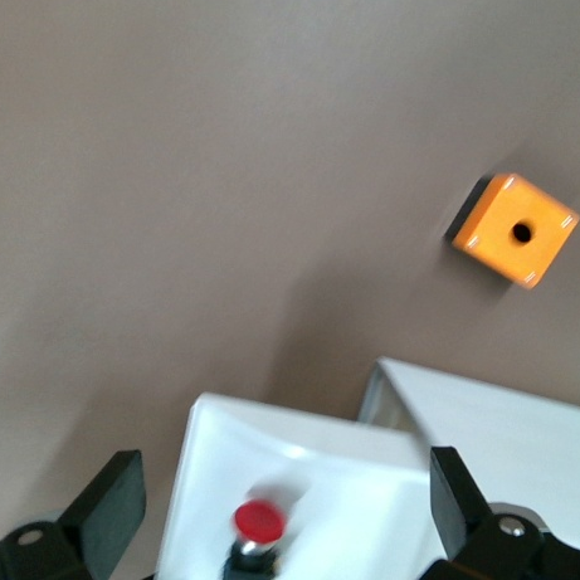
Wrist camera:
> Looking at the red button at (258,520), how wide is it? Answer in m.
0.035 meters
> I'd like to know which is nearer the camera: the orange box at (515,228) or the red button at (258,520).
The red button
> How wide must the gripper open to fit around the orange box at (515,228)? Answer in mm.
85 millimeters
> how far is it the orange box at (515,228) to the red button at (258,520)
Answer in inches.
12.6 inches
